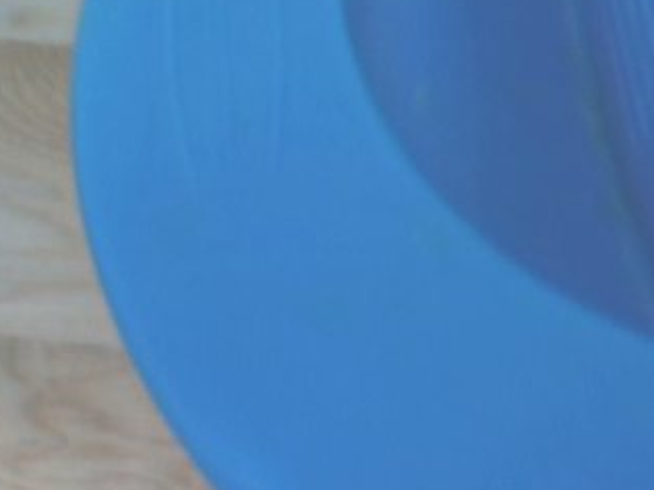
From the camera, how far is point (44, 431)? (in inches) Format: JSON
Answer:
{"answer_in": 15.7}
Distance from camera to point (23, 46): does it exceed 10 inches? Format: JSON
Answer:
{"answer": true}
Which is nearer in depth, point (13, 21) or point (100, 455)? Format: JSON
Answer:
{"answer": "point (100, 455)"}
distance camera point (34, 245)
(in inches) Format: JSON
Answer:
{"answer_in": 17.0}
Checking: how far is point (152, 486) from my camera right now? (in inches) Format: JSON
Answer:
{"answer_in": 15.2}
